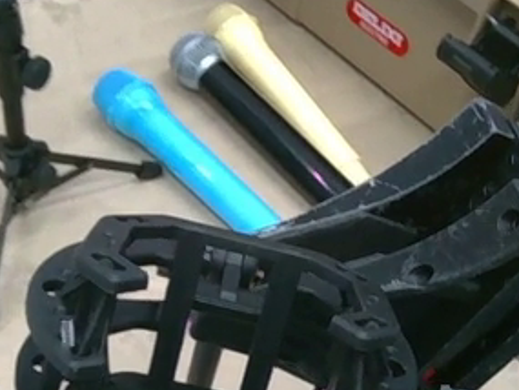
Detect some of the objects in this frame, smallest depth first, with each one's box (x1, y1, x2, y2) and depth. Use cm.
- blue microphone: [93, 69, 280, 233]; 64.7 cm
- black microphone: [171, 33, 351, 204]; 69.2 cm
- yellow microphone: [208, 4, 370, 184]; 71.7 cm

